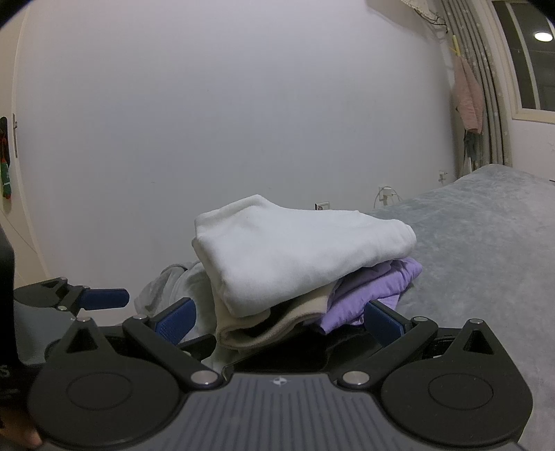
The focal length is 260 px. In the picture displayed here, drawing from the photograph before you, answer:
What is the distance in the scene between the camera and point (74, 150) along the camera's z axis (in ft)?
2.42

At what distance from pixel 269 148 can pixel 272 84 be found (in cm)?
32.8

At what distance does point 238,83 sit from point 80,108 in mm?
710

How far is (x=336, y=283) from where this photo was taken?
0.24 metres

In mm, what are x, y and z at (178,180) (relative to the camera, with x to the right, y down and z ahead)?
(-415, -246, 984)

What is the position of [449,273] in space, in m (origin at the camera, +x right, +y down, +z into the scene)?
(0.257, 0.050, 0.320)

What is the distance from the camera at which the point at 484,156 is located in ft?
5.62

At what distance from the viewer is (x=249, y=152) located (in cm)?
110.0

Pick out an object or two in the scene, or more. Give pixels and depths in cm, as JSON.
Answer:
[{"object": "white garment", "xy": [295, 250], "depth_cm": 22.6}, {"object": "plain white wall", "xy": [242, 121], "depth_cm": 104.9}, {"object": "charger", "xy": [385, 194], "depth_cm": 157.7}]

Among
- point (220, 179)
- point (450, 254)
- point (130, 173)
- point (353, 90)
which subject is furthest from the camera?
point (353, 90)

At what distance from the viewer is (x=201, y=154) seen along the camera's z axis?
3.295 ft

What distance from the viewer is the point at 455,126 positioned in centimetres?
193.2

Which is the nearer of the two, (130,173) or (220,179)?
(130,173)

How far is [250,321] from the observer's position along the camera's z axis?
0.701 ft

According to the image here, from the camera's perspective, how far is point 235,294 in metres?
0.20

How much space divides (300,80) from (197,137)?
61.3 cm

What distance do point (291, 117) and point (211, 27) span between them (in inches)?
24.10

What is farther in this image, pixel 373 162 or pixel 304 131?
pixel 373 162
